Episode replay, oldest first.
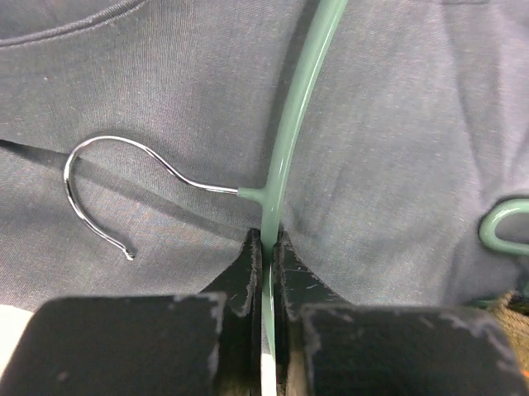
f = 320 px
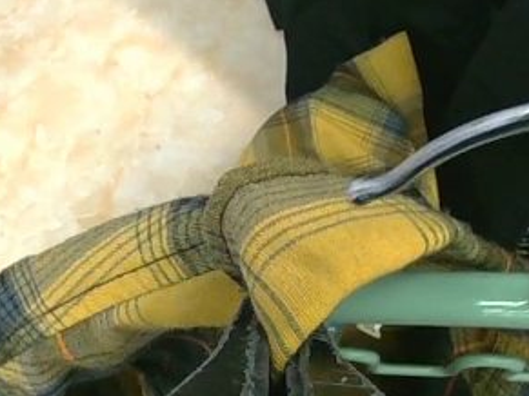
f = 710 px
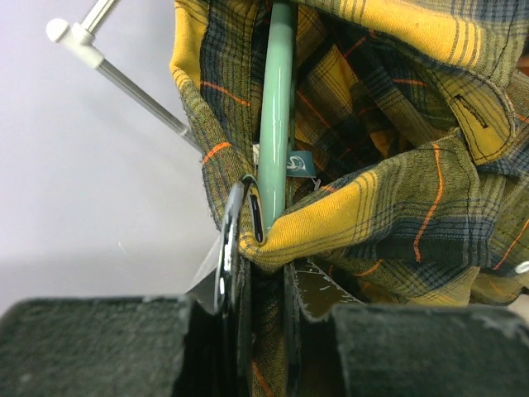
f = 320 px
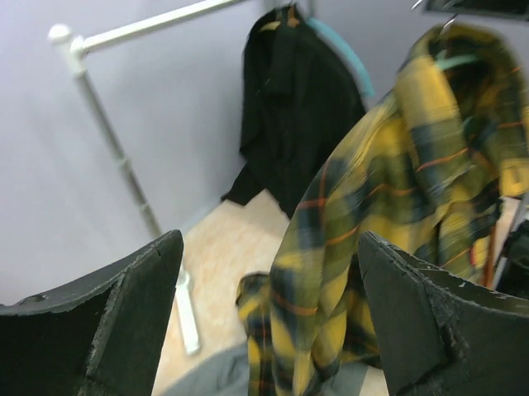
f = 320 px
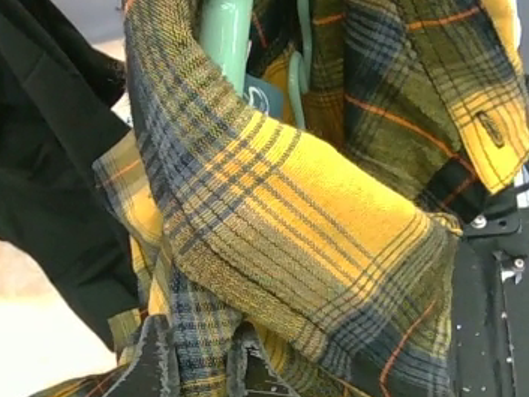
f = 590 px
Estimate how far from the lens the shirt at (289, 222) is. Approximately 116mm.
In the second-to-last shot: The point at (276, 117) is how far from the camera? Approximately 813mm.
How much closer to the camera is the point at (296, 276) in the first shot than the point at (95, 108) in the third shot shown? 520mm.
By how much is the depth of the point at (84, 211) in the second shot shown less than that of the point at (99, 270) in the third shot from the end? 173mm.
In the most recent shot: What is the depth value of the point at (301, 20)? Approximately 183mm.
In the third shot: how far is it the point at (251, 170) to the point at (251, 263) Approximately 40mm.
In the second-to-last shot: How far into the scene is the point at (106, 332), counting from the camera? Approximately 81mm.
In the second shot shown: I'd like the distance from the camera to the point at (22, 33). Approximately 624mm.
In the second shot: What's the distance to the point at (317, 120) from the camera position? Approximately 490mm.
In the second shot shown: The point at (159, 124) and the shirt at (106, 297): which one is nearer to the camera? The shirt at (106, 297).
